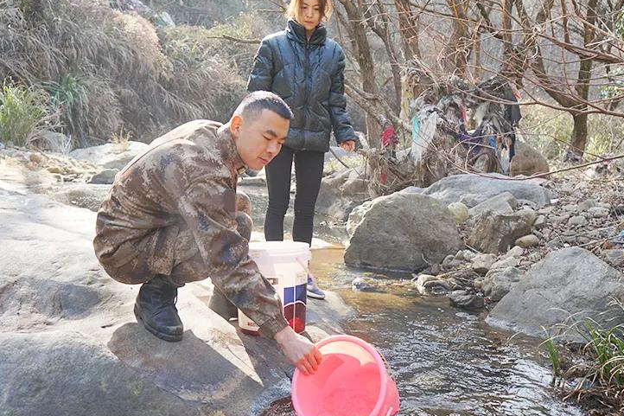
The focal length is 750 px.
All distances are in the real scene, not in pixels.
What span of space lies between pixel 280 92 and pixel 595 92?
11.3 meters

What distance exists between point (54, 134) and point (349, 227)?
6.16m

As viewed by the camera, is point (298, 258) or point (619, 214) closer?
point (298, 258)

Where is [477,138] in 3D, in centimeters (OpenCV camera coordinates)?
(173, -72, 788)

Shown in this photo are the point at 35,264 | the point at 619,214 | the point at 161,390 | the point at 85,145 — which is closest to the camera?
the point at 161,390

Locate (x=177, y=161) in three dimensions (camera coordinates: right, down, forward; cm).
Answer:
(-48, -17, 269)

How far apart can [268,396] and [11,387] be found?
3.12ft

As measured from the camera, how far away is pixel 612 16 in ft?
14.5

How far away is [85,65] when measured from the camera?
45.1ft

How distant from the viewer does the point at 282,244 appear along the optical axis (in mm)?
3316

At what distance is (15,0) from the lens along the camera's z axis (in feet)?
43.4

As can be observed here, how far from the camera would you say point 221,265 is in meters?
2.66

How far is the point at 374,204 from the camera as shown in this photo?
20.0ft

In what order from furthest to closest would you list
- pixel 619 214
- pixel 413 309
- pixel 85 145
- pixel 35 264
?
pixel 85 145 > pixel 619 214 > pixel 413 309 > pixel 35 264

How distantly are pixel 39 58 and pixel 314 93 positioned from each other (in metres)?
9.80

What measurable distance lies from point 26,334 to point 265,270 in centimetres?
96

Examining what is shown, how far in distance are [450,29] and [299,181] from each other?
5.24 m

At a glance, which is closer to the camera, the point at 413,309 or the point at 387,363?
the point at 387,363

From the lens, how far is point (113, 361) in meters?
2.67

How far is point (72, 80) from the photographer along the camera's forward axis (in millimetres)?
12994

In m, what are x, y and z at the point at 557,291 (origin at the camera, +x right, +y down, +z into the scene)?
(1.41, 0.48, 4.36)

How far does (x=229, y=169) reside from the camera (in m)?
2.80

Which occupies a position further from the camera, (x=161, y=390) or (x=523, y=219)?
(x=523, y=219)
